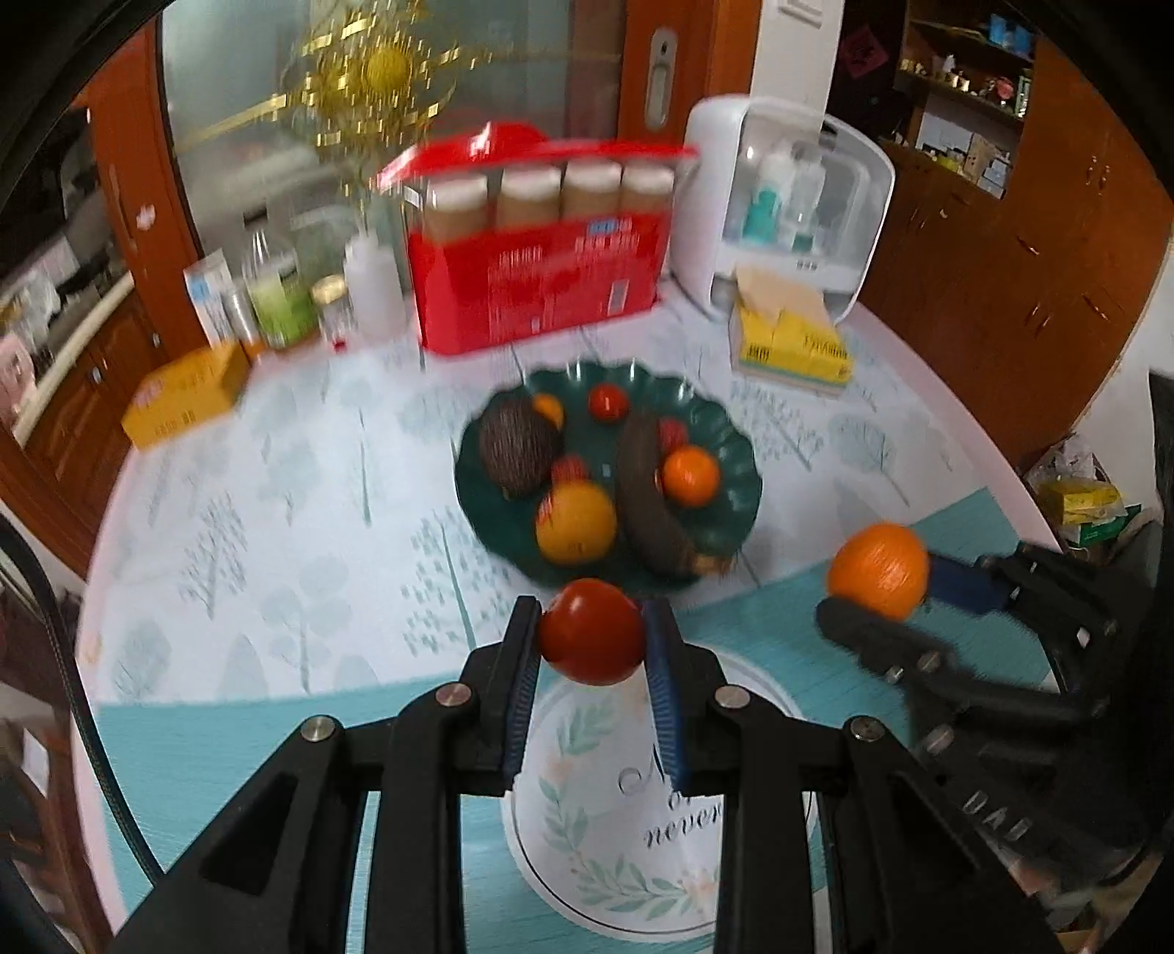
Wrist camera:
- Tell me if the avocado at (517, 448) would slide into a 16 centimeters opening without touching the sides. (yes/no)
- yes
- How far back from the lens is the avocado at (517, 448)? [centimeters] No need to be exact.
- 32 centimeters
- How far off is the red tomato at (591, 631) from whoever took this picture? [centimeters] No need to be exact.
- 11 centimeters
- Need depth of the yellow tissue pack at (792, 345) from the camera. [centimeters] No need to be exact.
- 42 centimeters
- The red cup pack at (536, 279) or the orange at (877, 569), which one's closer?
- the orange
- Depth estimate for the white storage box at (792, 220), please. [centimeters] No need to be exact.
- 43 centimeters
